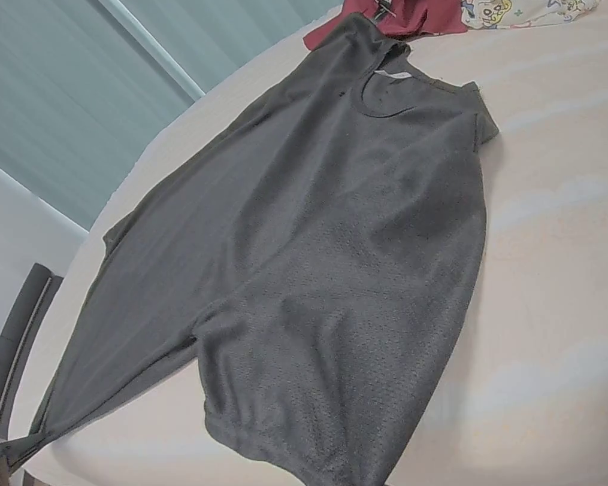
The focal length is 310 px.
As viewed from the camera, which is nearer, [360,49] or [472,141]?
[472,141]

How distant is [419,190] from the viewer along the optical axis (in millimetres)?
149

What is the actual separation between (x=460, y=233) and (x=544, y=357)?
6.6cm

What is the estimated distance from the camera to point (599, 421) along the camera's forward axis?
66 mm

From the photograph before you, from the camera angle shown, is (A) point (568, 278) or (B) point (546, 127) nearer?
(A) point (568, 278)

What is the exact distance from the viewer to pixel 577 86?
161 millimetres

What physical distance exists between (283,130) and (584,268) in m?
0.324

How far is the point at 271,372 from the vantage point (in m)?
0.141

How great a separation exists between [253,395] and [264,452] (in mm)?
29

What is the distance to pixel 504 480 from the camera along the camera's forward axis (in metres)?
0.082

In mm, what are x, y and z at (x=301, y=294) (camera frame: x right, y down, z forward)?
(-1, 26, 162)

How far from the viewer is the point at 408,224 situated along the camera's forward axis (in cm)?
14.5

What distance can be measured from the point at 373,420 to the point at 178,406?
0.154m

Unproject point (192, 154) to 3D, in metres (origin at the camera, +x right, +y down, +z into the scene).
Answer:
(-0.222, -0.181, 0.631)

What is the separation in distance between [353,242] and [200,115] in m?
0.984

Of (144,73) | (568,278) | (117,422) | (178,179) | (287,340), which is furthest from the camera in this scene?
(144,73)

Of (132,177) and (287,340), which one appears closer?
(287,340)

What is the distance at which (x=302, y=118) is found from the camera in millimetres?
307

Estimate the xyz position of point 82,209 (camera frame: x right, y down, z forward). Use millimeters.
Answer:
(-1799, -362, 2373)

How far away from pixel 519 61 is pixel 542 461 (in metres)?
0.287

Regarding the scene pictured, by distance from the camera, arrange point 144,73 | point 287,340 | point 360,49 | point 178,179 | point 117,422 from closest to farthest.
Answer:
point 287,340
point 117,422
point 360,49
point 178,179
point 144,73

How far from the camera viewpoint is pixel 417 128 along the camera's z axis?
0.679 ft

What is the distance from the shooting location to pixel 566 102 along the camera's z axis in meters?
0.156
